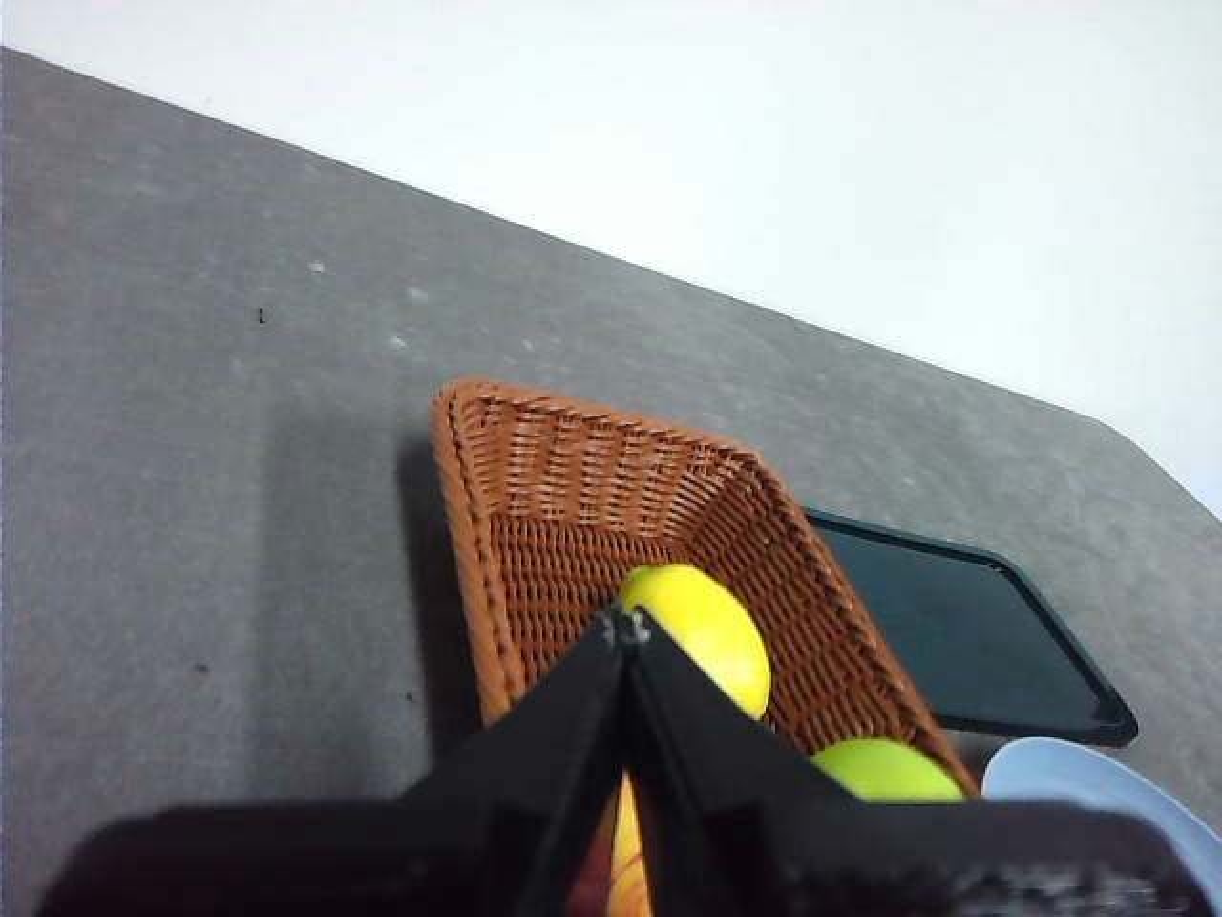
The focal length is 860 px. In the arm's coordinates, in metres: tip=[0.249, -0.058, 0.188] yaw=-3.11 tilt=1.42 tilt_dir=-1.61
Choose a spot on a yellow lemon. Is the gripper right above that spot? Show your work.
Yellow lemon: pixel (705, 637)
Where the gripper would land: below the picture
Offset right in the picture ≈ 0.086 m
Offset up in the picture ≈ 0.152 m
Picture right, in the arm's axes = (cos(yaw), sin(yaw)) = (cos(-3.11), sin(-3.11)) = (-1.000, -0.032)
Picture up, in the arm's axes = (-sin(yaw), cos(yaw)) = (0.032, -1.000)
Move = offset right · picture right + offset up · picture up = 0.086 · (-1.000, -0.032) + 0.152 · (0.032, -1.000) = (-0.081, -0.155) m
Goal = tip + move = (0.249, -0.058) + (-0.081, -0.155) = (0.168, -0.213) m
Length of the move = √((-0.081)² + (-0.155)²) = 0.175 m
Lined up (within 0.02 m)? 0.175 ≥ 0.02, so no
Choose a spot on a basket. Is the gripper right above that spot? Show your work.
Basket: pixel (575, 497)
Where the gripper would land: below the picture
Offset right in the picture ≈ 0.041 m
Offset up in the picture ≈ 0.272 m
Picture right, in the arm's axes = (cos(yaw), sin(yaw)) = (cos(-3.11), sin(-3.11)) = (-1.000, -0.032)
Picture up, in the arm's axes = (-sin(yaw), cos(yaw)) = (0.032, -1.000)
Move = offset right · picture right + offset up · picture up = 0.041 · (-1.000, -0.032) + 0.272 · (0.032, -1.000) = (-0.032, -0.273) m
Goal = tip + move = (0.249, -0.058) + (-0.032, -0.273) = (0.217, -0.331) m
Length of the move = √((-0.032)² + (-0.273)²) = 0.275 m
Lined up (within 0.02 m)? 0.275 ≥ 0.02, so no
